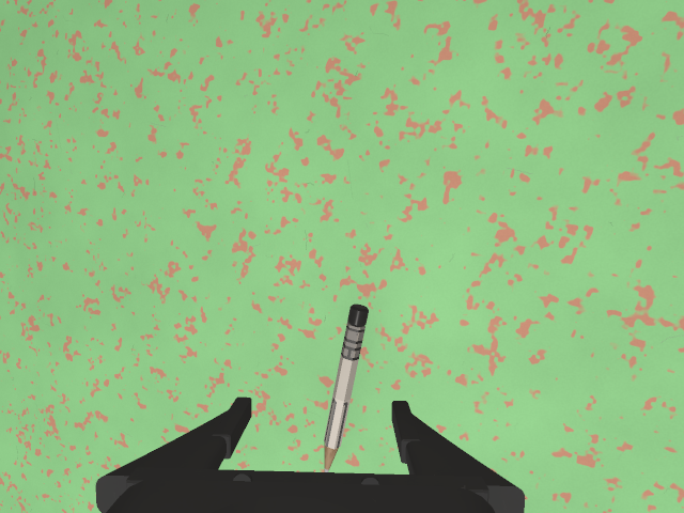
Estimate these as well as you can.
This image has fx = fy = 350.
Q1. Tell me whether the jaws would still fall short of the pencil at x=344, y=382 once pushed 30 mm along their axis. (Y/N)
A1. N

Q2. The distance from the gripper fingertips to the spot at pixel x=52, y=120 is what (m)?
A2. 0.224 m

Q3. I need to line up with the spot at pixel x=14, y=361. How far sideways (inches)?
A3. Left: 8.1 in

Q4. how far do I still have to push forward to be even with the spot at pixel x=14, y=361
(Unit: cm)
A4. 7.6 cm

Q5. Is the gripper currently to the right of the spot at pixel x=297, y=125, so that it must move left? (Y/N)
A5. Y

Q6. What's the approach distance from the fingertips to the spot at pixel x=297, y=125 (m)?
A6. 0.026 m

